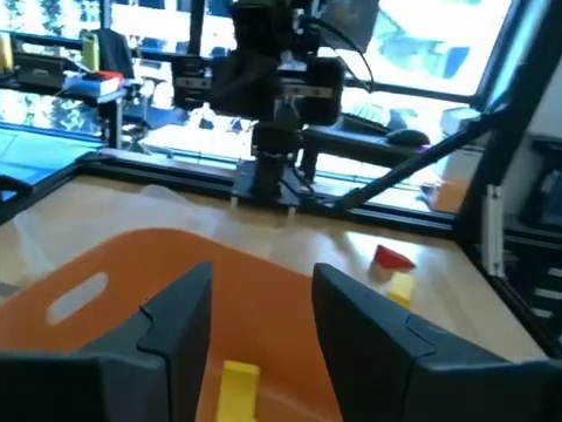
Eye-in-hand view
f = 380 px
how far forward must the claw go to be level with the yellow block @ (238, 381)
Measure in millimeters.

155

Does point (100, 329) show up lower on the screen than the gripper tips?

yes

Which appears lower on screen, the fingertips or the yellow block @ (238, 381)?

the yellow block @ (238, 381)

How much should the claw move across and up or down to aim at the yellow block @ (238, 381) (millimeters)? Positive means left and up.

(+0, -186)

